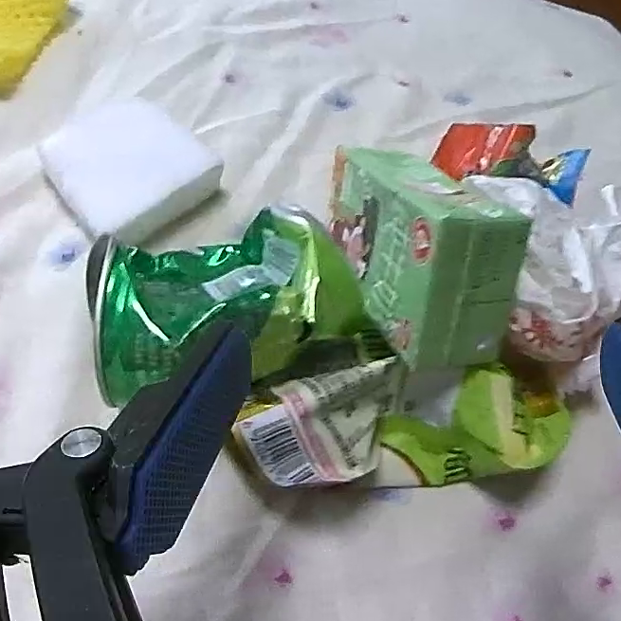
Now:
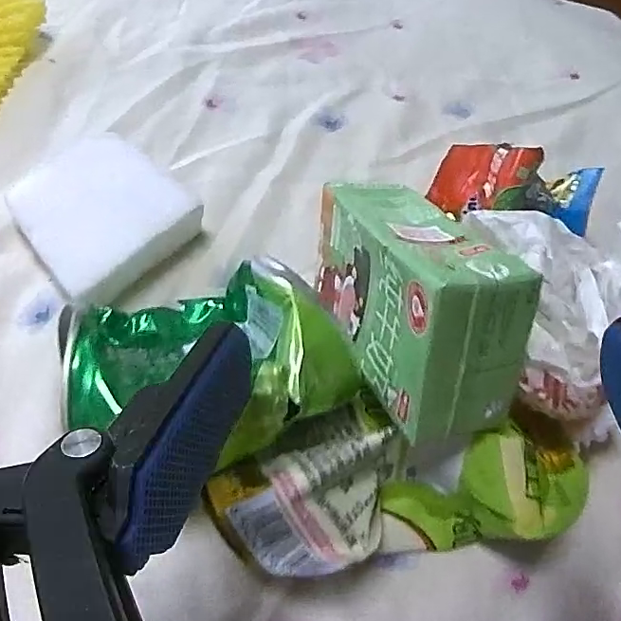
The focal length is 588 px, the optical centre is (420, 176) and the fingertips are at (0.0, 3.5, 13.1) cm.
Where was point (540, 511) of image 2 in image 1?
[527, 446]
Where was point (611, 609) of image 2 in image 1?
[592, 554]
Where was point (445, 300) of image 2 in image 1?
[448, 231]
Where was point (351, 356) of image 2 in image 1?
[358, 293]
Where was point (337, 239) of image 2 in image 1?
[347, 194]
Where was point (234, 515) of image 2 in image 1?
[247, 429]
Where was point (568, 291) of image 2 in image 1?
[555, 247]
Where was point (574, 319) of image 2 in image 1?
[559, 268]
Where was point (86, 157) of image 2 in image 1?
[114, 117]
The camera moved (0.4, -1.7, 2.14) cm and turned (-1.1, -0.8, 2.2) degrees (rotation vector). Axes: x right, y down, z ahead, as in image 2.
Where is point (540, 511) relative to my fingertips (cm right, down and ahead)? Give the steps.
Match in image 1: (527, 446)
Lens distortion: too large to triangulate
Estimated depth ≈ 15.0 cm
Right of the camera ≈ 3.5 cm
Down from the camera ≈ 9.9 cm
From the fingertips = (right, down, depth) - fingertips = (3.5, 9.9, 15.0) - (0.0, 3.5, 13.1) = (3.5, 6.4, 1.9) cm
Would closing now pinch that exact spot? no
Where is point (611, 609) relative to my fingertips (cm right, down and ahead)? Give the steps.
Match in image 1: (592, 554)
Lens distortion: too large to triangulate
Estimated depth ≈ 15.1 cm
Right of the camera ≈ 6.5 cm
Down from the camera ≈ 14.7 cm
From the fingertips = (right, down, depth) - fingertips = (6.5, 14.7, 15.1) - (0.0, 3.5, 13.1) = (6.5, 11.2, 2.0) cm
Would closing now pinch that exact spot? no
